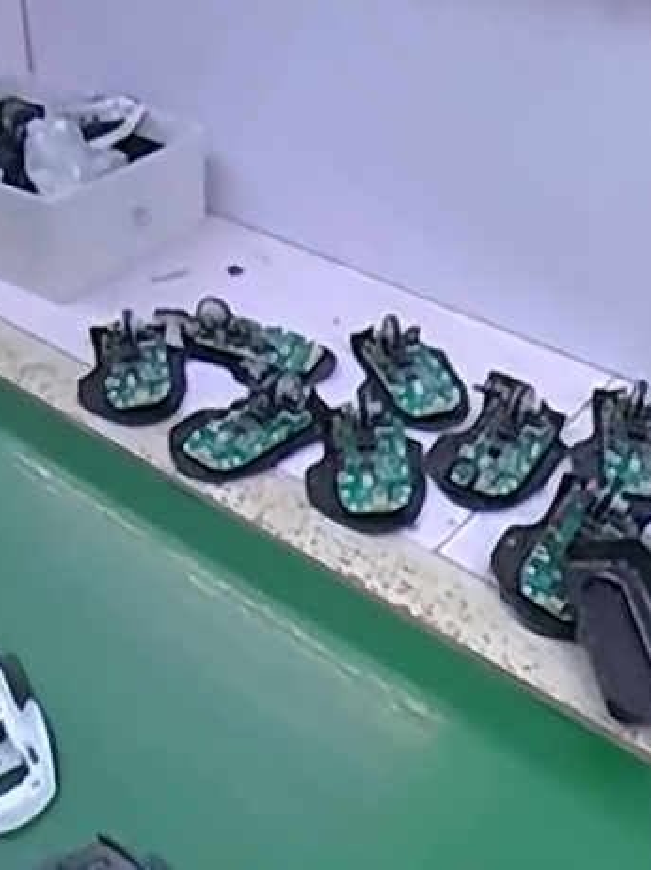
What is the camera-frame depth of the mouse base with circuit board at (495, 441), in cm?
71.2
